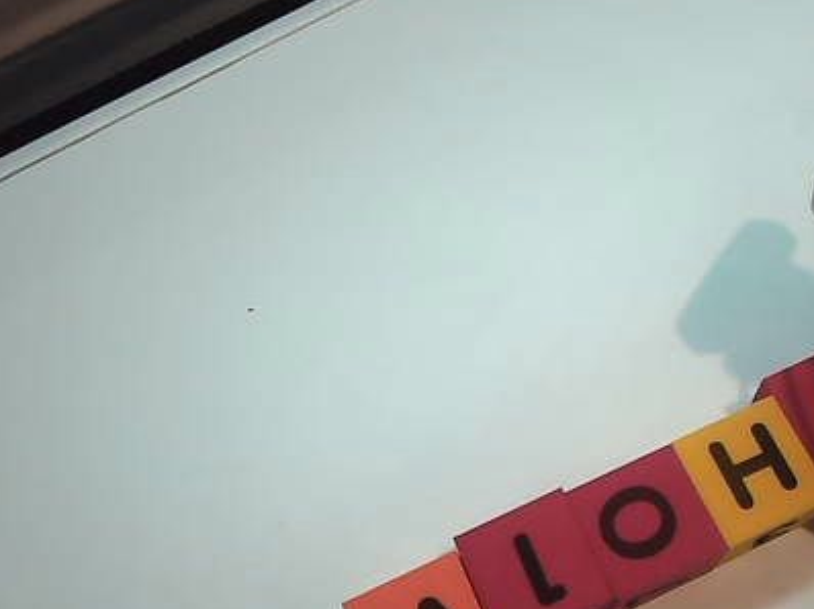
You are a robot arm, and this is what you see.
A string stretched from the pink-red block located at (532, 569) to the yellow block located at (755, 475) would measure 10 cm.
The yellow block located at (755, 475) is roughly 5 cm across.
